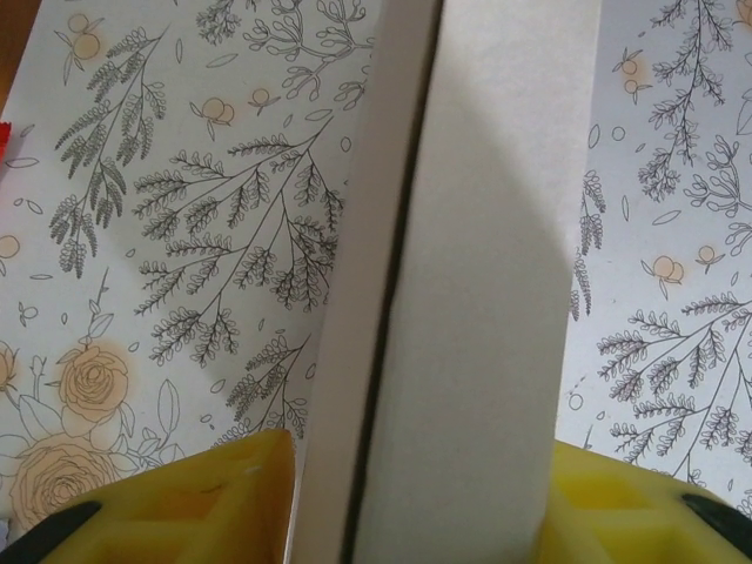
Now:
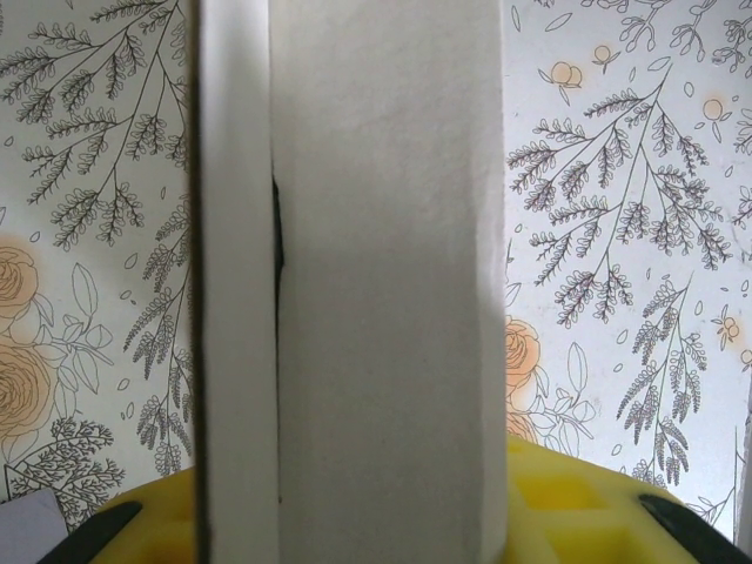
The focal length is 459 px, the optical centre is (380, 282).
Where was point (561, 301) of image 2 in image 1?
hidden
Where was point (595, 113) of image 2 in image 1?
[692, 311]
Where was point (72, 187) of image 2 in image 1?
[177, 305]
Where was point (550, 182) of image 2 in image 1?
[639, 374]
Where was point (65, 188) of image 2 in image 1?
[171, 305]
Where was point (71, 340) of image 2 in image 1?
[145, 454]
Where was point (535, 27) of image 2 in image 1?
[642, 219]
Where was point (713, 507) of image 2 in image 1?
out of view
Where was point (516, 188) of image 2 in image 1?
[604, 374]
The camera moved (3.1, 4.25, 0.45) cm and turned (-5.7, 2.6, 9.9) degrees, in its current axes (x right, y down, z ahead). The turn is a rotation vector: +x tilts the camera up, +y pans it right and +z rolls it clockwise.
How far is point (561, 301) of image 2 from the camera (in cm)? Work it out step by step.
In image 1: hidden, so can't triangulate
Depth by eye: about 19.1 cm
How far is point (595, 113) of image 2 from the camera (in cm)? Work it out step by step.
In image 1: (692, 311)
Lens distortion: small
With the camera's turn undone = (692, 311) rotated by (5.7, -2.6, -9.9) degrees = (660, 214)
Shift in y = 214 - 113 = 101 px
Pixels from centre = 214 - 282 = -68 px
Depth = (focal length * move down - pixels from centre * move ahead) / shift = (459 * 4.25 - (-68) * 0.45) / 101 = (1950.75 - (-30.6)) / 101 = 1981.35 / 101 = 19.6 cm
